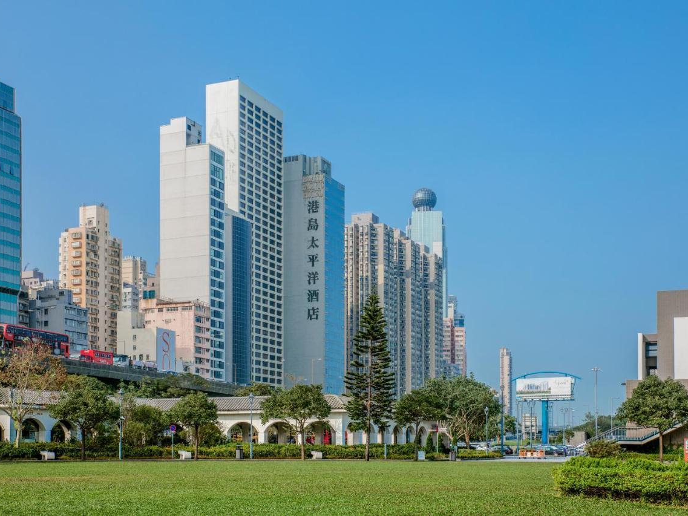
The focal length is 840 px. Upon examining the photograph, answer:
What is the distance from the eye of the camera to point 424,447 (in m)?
53.9

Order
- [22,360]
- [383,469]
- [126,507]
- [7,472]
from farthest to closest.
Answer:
[22,360] → [383,469] → [7,472] → [126,507]

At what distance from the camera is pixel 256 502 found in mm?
16088

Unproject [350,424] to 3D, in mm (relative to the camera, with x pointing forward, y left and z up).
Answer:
(56095, -442, -11086)

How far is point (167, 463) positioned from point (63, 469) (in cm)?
829

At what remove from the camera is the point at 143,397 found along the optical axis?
231 ft

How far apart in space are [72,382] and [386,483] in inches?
1626

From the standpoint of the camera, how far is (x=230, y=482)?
72.9ft

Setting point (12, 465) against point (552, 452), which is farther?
point (552, 452)

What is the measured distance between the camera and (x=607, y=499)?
16908mm

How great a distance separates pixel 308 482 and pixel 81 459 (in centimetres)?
2380

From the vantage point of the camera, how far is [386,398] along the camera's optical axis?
53.1 m

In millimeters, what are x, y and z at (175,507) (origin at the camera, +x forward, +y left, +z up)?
(14967, 3002, -4445)

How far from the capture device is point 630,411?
4345 cm

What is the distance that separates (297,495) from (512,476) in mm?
11631

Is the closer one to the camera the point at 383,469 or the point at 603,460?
the point at 603,460

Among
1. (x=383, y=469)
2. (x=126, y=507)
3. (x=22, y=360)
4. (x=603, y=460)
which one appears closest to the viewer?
(x=126, y=507)

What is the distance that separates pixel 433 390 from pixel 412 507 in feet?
206

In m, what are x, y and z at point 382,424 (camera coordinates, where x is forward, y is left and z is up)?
(52.54, -2.38, -10.42)

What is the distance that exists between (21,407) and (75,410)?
697cm

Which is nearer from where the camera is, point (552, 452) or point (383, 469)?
point (383, 469)

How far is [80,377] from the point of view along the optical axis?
59.0 m

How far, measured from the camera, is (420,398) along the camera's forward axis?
2108 inches
